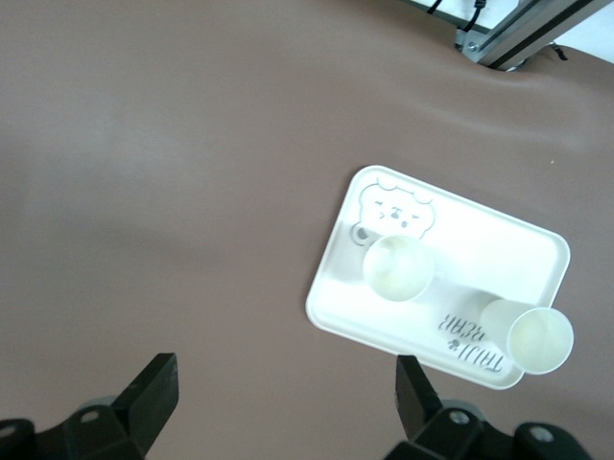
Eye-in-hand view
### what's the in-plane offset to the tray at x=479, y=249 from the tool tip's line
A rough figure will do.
right by 23 cm; up by 1 cm

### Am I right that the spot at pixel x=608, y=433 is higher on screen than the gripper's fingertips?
no

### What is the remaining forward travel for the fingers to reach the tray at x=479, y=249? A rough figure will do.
33 cm

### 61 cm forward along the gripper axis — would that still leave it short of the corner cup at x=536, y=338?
no

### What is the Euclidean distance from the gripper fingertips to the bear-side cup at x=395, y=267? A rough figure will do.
34 cm

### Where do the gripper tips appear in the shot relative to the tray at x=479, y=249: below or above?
below

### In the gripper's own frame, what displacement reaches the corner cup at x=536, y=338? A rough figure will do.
right by 29 cm; down by 9 cm; forward by 28 cm

